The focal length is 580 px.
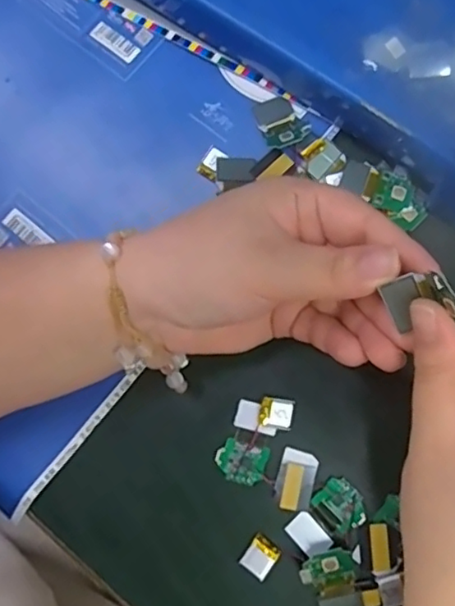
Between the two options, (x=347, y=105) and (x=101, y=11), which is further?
(x=101, y=11)

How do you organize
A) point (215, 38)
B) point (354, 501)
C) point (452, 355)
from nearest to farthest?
point (452, 355) → point (354, 501) → point (215, 38)

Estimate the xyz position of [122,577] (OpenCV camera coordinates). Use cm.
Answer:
(-4.9, 13.5, 31.6)

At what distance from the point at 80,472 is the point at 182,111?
0.664 feet

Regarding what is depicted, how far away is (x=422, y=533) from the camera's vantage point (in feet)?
0.659

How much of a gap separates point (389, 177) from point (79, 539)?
24.3 cm

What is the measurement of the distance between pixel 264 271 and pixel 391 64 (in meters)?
0.161

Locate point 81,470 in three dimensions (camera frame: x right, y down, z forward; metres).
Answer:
(-0.071, 0.084, 0.324)

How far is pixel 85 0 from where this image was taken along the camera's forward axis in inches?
14.05

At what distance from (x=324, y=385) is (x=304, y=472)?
0.146 feet

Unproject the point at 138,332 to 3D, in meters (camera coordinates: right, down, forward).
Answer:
(-0.036, 0.011, 0.260)

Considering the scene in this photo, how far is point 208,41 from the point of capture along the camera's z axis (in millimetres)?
332

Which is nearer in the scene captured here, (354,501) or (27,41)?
(354,501)

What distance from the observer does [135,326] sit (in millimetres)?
257

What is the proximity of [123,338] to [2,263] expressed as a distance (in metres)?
0.064

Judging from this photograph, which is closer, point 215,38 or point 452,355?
point 452,355

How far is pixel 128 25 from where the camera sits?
1.135 feet

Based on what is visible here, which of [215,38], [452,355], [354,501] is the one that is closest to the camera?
[452,355]

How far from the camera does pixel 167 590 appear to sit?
31.4cm

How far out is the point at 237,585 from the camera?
308 millimetres

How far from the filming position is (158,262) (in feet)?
0.801

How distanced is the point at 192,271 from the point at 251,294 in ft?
0.085

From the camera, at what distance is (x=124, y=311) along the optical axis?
25.3 cm
